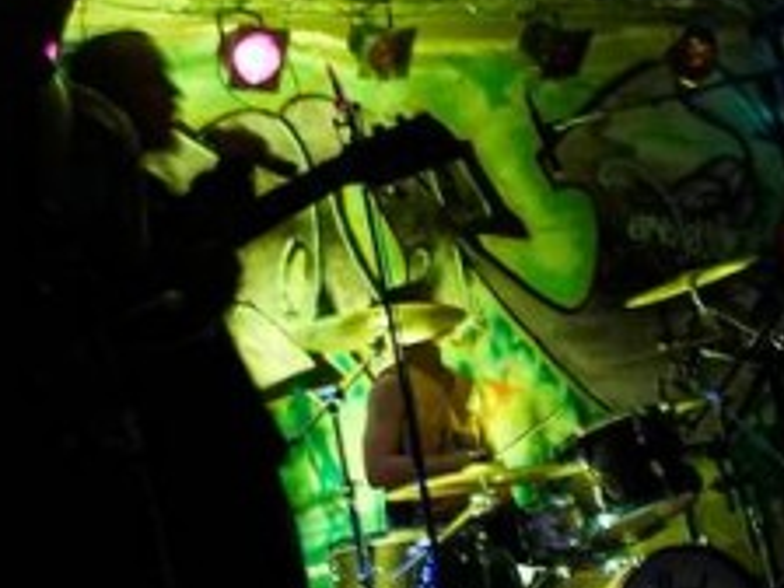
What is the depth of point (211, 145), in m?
2.463
